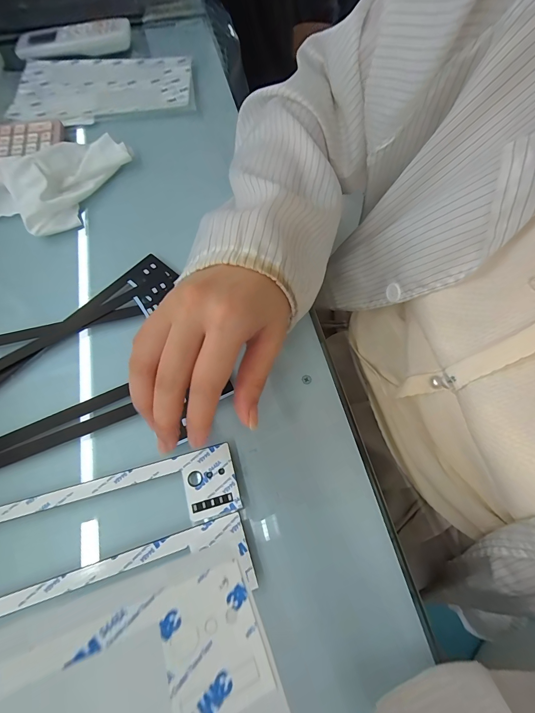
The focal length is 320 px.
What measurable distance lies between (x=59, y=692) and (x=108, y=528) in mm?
112

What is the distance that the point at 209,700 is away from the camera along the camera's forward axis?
0.115 m

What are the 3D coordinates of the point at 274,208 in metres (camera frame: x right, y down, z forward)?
(0.004, -0.094, 0.198)

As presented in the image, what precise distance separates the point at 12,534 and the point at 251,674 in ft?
0.618

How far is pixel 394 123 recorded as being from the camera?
24.4 cm

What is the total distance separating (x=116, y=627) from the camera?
0.122 meters

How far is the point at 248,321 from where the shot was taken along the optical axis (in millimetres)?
174

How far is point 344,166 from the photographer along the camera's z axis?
29.1 cm

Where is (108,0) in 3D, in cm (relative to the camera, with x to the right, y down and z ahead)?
(-25.4, -56.8, 49.0)

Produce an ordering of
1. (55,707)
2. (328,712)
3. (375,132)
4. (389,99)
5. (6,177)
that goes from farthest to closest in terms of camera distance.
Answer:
(6,177) → (375,132) → (389,99) → (328,712) → (55,707)

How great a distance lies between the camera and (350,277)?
337mm

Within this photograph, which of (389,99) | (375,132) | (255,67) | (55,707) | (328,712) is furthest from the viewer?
(255,67)

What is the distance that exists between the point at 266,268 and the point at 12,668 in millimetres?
197

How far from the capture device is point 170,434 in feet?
0.628

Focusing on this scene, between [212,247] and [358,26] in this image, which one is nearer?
[212,247]

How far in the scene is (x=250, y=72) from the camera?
0.760 meters

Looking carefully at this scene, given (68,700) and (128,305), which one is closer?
(68,700)

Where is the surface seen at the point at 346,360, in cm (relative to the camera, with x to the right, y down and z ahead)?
(8.7, 0.4, 35.1)

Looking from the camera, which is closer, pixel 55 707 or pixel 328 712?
pixel 55 707

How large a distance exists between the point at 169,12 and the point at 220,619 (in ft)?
2.478

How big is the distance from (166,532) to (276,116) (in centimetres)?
33.1

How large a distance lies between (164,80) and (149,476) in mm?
498

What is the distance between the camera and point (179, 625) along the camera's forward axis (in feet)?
0.416
